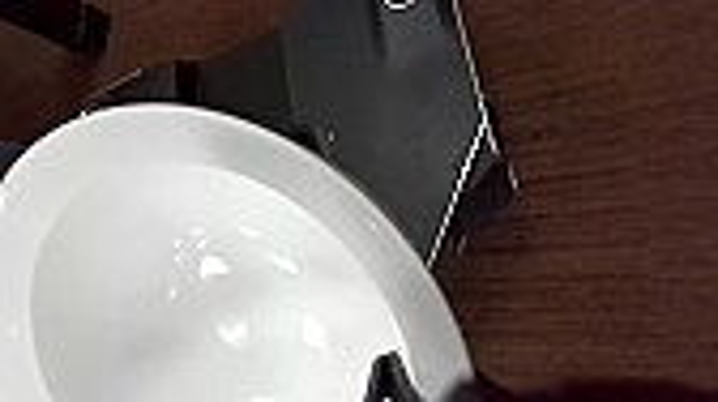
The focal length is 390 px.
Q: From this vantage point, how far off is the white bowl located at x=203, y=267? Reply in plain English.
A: Close to 16.2 centimetres.
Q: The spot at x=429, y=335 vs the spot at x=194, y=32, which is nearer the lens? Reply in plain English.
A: It looks like the spot at x=429, y=335 is nearer.
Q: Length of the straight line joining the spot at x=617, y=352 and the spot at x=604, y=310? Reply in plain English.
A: ~6.7 centimetres
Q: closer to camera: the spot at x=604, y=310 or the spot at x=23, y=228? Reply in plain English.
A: The spot at x=23, y=228 is in front.
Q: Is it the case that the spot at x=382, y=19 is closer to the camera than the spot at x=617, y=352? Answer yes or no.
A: yes
